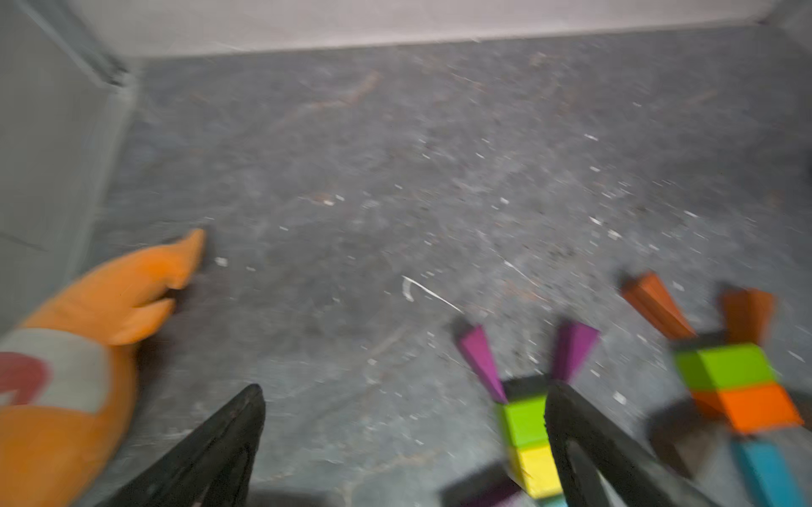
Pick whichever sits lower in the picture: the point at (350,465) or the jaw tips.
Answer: the point at (350,465)
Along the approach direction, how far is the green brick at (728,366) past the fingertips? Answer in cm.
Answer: 11.7
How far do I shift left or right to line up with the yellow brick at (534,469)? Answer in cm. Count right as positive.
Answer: +10.0
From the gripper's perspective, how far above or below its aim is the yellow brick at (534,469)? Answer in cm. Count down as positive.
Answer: +15.7
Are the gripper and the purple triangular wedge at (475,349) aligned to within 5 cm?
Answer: no
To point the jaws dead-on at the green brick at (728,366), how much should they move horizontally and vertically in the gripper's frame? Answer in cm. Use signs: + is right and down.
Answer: +29.2, +12.1
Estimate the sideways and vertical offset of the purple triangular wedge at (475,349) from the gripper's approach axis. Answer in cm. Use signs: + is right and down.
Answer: +6.3, +10.5
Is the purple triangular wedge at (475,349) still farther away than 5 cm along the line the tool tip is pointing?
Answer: yes
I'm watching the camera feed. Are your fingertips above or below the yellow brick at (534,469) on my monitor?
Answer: above
